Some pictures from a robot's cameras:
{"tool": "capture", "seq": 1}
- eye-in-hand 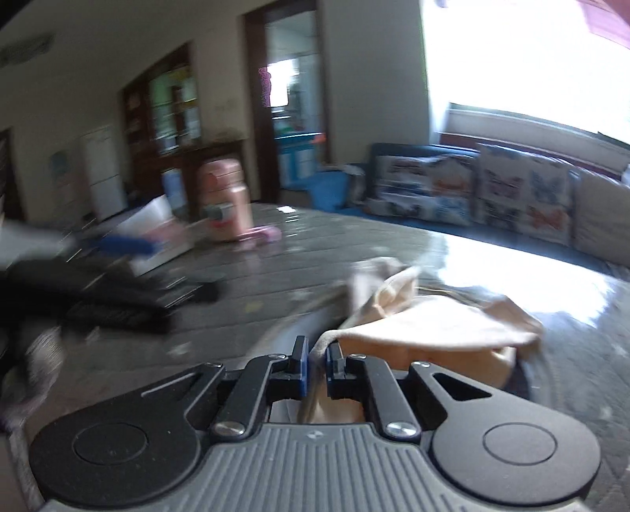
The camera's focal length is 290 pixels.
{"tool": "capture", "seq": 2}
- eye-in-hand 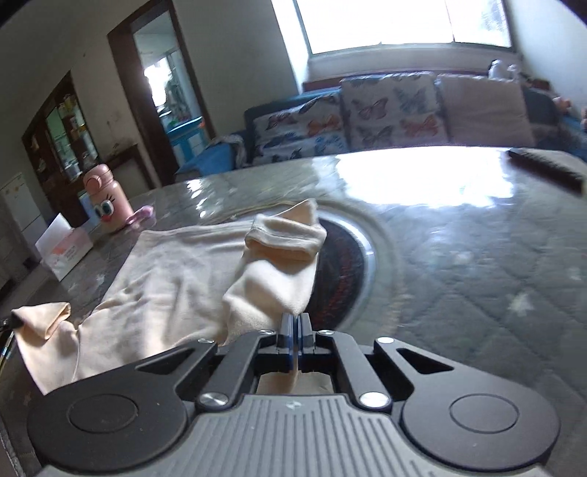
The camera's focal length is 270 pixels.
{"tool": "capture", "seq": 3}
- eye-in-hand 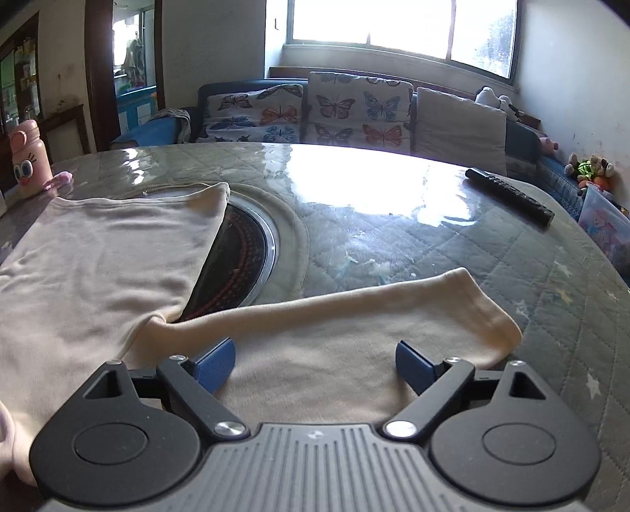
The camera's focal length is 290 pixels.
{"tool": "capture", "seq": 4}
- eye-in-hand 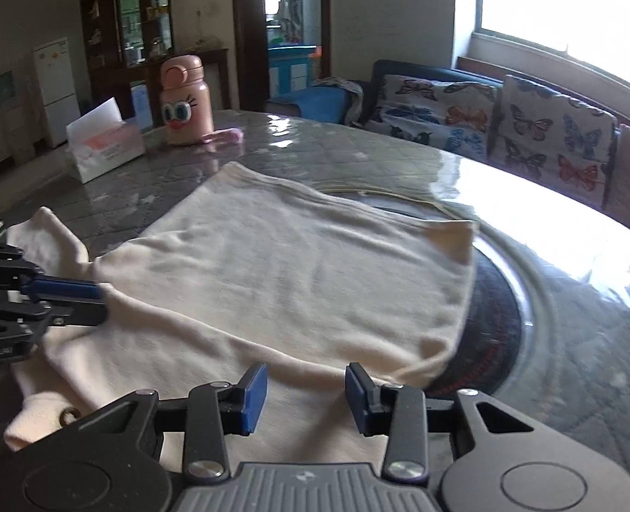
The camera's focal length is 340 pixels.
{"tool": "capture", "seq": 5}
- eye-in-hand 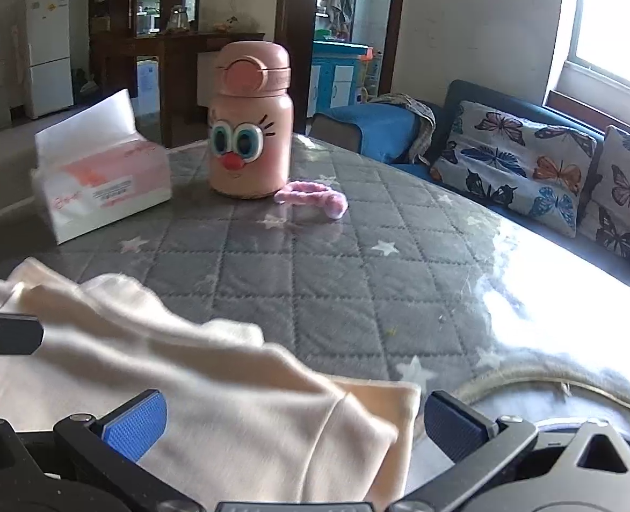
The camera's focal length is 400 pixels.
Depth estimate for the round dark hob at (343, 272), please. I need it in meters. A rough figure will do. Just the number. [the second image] 0.26
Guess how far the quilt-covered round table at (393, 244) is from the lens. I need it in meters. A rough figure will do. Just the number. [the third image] 0.26
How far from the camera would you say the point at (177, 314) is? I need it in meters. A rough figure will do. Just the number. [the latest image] 0.24
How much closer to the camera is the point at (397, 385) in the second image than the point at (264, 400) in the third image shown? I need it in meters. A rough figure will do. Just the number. 0.07
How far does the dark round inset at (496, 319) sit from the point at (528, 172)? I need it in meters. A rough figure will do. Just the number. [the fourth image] 1.47
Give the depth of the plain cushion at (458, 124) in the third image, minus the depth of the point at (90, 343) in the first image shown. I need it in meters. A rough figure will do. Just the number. 1.11
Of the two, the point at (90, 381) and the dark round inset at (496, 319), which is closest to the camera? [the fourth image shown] point at (90, 381)
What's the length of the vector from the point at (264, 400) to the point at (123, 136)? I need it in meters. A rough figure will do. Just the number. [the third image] 1.64
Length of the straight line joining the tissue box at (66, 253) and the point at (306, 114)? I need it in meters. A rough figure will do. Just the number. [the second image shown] 1.56
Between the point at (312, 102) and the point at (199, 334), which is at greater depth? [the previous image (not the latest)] point at (312, 102)
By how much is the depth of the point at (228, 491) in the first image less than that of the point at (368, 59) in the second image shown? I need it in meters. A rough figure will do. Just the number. 1.85
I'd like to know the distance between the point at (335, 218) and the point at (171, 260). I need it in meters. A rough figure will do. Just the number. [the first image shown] 0.34
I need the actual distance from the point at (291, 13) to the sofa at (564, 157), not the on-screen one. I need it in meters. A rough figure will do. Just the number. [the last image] 1.84
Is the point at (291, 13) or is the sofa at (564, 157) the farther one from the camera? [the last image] point at (291, 13)
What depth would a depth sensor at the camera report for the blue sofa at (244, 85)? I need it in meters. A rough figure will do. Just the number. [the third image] 1.53
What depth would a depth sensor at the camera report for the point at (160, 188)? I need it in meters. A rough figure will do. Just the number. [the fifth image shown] 0.36
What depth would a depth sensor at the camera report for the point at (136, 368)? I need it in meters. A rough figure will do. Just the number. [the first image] 0.27
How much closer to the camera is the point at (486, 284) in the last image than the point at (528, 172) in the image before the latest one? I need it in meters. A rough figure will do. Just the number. 1.02
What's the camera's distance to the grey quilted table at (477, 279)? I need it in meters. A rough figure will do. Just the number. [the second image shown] 0.20
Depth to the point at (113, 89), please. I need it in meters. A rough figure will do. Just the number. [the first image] 3.26
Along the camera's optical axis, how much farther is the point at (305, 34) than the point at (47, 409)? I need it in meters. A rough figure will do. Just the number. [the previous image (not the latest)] 3.51
